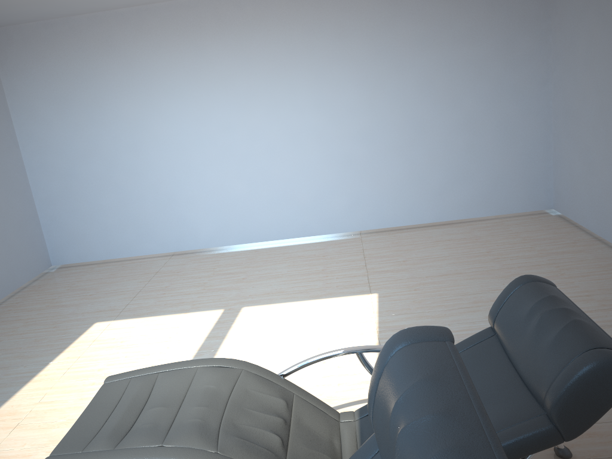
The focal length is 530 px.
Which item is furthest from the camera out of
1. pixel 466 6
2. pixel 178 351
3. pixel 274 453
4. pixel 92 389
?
pixel 466 6

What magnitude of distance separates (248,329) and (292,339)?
46 centimetres

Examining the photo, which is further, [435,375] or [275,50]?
[275,50]

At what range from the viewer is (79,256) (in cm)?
679

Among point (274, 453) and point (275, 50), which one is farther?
point (275, 50)

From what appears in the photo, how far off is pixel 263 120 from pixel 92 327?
296 cm

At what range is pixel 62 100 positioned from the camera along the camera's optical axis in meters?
6.26

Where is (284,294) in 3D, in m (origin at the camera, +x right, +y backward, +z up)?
(-0.20, -4.95, -0.61)

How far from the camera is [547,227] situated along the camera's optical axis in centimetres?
582

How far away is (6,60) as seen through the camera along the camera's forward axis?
6.17 meters

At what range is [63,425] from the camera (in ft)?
10.9

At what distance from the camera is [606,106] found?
4.81 m

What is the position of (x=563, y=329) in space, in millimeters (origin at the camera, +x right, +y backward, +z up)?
(877, -1807, -341)

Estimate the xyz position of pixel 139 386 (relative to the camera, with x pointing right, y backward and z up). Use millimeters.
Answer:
(-719, -2291, -681)

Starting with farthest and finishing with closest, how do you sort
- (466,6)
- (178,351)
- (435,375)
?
1. (466,6)
2. (178,351)
3. (435,375)

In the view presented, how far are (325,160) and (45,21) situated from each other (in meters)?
3.56

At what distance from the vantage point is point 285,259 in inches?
234

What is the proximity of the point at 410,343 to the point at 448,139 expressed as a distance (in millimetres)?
5283

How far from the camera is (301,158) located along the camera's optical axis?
6311 millimetres

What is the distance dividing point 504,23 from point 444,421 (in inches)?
230

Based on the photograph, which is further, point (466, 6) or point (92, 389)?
point (466, 6)

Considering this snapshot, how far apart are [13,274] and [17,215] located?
713mm

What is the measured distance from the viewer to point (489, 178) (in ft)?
20.6
